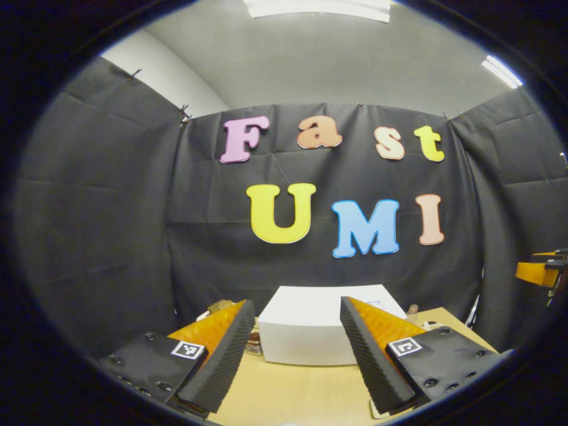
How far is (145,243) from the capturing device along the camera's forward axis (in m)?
0.78

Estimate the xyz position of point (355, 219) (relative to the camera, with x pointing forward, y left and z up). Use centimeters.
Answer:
(90.4, -36.2, -3.8)

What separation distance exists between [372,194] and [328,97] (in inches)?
79.35

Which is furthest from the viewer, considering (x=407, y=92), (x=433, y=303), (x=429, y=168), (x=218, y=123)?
(x=407, y=92)

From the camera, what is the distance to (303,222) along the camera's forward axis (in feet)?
3.04

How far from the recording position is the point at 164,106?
3.022ft

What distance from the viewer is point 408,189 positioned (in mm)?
889

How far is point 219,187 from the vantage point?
0.99m

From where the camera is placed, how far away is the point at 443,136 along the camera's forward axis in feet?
2.88

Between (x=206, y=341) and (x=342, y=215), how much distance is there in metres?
0.91

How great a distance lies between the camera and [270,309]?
0.54 meters

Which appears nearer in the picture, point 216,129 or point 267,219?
point 267,219

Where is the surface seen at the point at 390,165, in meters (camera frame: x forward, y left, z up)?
(0.919, -0.596, 0.307)

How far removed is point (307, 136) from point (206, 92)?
5.685 ft

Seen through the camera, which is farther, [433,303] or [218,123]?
[218,123]

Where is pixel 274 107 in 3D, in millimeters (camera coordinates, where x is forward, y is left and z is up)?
(1059, 73, 777)

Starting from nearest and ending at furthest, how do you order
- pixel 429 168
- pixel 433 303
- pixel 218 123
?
pixel 433 303
pixel 429 168
pixel 218 123

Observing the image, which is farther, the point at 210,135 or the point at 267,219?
the point at 210,135

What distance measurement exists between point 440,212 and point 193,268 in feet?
4.78

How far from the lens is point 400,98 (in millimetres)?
1692

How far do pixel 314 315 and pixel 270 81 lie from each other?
8.995 feet

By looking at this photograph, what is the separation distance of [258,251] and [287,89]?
236.9 centimetres

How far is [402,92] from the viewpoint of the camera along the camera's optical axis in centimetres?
159.8
